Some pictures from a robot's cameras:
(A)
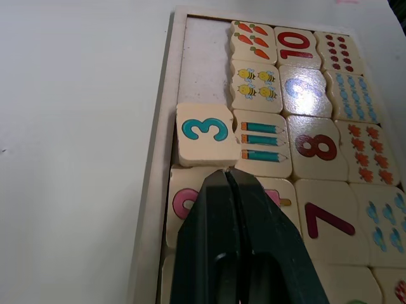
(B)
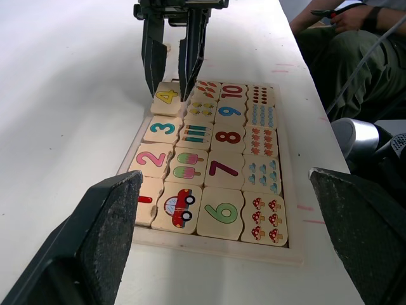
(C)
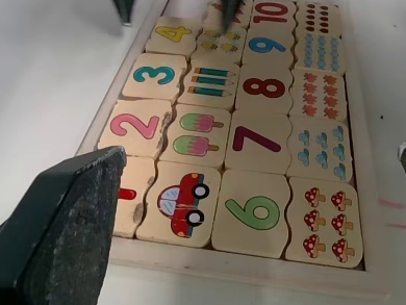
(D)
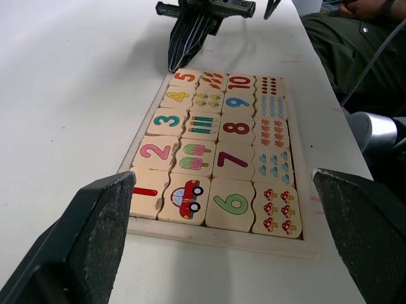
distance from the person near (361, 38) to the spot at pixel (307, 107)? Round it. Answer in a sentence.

The vector from the person near (361, 38) to the spot at pixel (307, 107) has a length of 73 centimeters.

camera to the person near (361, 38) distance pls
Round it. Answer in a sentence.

Measured from the camera, the person near (361, 38) is 80 centimeters away.

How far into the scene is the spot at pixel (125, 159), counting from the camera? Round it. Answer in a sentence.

From the viewpoint of this photo, the spot at pixel (125, 159) is 19 centimeters away.

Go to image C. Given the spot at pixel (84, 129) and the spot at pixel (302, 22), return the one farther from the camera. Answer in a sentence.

Out of the spot at pixel (84, 129) and the spot at pixel (302, 22), the one further from the camera is the spot at pixel (302, 22).

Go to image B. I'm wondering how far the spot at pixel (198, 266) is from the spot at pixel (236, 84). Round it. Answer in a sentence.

From the spot at pixel (236, 84) to the spot at pixel (198, 266) it is 20 centimeters.

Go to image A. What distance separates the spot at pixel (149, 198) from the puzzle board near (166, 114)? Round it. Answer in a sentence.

As the crow flies, the spot at pixel (149, 198) to the puzzle board near (166, 114) is 4 centimeters.

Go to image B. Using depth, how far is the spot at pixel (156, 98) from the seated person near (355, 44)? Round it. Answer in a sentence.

The distance separating the spot at pixel (156, 98) and the seated person near (355, 44) is roughly 73 centimeters.

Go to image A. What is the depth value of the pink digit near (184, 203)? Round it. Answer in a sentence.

From where the picture was taken, the pink digit near (184, 203) is about 10 centimeters away.

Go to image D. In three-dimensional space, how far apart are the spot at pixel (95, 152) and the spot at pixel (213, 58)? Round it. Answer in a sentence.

Going straight from the spot at pixel (95, 152) to the spot at pixel (213, 58) covers 19 centimeters.

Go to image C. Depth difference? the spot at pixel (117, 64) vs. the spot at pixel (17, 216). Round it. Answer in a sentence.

With the spot at pixel (17, 216) set to zero depth, the spot at pixel (117, 64) sits at 16 centimeters.

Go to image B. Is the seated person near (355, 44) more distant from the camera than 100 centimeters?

Nope.

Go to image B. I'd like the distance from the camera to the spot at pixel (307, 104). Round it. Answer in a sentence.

Along the camera's viewing axis, the spot at pixel (307, 104) is 26 centimeters out.

